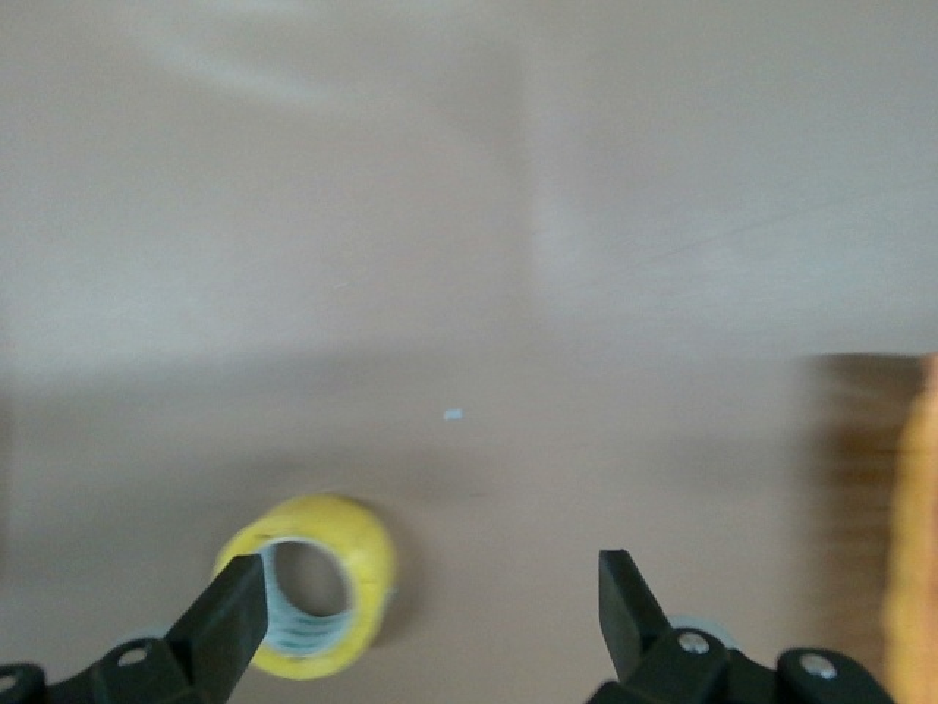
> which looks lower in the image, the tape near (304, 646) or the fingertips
The tape near (304, 646).
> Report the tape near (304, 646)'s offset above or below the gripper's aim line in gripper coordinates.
15.3 cm down.
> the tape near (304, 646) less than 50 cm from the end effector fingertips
Yes.
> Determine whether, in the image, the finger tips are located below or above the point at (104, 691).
Above.
